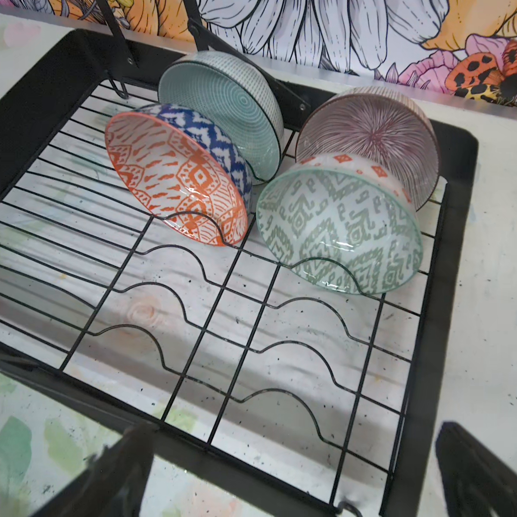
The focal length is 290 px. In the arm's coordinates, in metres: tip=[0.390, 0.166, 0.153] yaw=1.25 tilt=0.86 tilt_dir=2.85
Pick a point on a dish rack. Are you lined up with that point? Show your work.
Dish rack: pixel (282, 378)
Spot straight below the gripper: (299, 417)
Gap right in the picture ≈ -0.013 m
Gap up in the picture ≈ 0.027 m
Picture right, in the arm's axes = (cos(yaw), sin(yaw)) = (cos(1.25), sin(1.25)) = (0.315, 0.949)
Picture up, in the arm's axes = (-sin(yaw), cos(yaw)) = (-0.949, 0.315)
Move = gap right × picture right + gap up × picture up = -0.013 × (0.315, 0.949) + 0.027 × (-0.949, 0.315) = (-0.030, -0.004) m
New position = tip + move = (0.390, 0.166) + (-0.030, -0.004) = (0.360, 0.162) m
Distance to move = √((-0.030)² + (-0.004)²) = 0.030 m
Lined up (within 0.02 m)? 0.030 ≥ 0.02, so no
